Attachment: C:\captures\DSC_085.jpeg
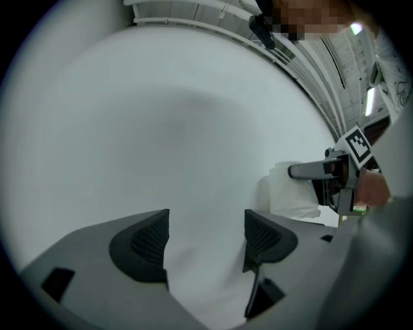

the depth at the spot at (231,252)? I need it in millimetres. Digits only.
133
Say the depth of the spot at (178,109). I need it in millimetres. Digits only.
161
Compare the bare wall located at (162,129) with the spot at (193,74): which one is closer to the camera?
bare wall located at (162,129)
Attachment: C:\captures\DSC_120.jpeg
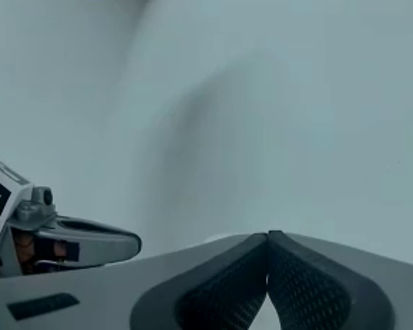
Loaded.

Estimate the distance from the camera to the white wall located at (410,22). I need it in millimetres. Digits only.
96
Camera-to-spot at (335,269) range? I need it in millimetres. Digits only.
63
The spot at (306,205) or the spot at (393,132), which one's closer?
spot at (393,132)
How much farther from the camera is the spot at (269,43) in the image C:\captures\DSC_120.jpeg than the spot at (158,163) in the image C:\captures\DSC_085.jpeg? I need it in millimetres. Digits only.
97
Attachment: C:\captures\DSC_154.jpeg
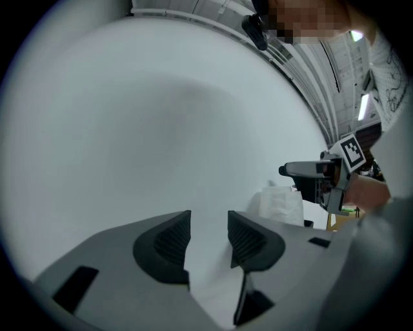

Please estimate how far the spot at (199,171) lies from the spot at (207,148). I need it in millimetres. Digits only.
43
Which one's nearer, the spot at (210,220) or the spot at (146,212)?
spot at (146,212)
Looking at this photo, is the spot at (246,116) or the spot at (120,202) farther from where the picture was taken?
spot at (246,116)
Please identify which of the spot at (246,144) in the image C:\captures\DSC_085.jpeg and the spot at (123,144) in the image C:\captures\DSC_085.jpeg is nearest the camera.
spot at (123,144) in the image C:\captures\DSC_085.jpeg
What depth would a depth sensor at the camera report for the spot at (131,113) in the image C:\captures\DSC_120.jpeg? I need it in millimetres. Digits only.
682
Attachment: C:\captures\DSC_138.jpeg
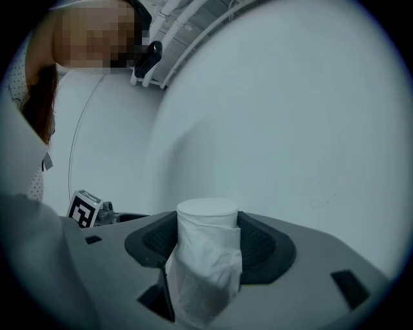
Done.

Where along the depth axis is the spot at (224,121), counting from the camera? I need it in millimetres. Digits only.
167
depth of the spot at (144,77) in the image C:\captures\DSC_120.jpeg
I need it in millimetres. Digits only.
649
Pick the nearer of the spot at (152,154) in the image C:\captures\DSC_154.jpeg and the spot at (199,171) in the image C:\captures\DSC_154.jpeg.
spot at (152,154) in the image C:\captures\DSC_154.jpeg
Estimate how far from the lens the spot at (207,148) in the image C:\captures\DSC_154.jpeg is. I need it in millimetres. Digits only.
169
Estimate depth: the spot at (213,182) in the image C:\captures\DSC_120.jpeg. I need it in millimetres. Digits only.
287
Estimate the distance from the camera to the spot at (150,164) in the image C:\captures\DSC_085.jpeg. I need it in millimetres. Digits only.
128
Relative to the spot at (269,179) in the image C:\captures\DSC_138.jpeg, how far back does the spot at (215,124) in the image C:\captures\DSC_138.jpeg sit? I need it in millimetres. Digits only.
85
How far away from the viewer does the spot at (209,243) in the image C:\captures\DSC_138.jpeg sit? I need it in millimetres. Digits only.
64
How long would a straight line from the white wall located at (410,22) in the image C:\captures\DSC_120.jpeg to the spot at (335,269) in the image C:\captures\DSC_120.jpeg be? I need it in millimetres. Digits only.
192
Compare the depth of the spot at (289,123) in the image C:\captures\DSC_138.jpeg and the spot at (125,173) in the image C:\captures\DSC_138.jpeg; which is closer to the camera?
spot at (289,123) in the image C:\captures\DSC_138.jpeg
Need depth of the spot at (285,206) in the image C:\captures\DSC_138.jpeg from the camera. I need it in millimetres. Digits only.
79
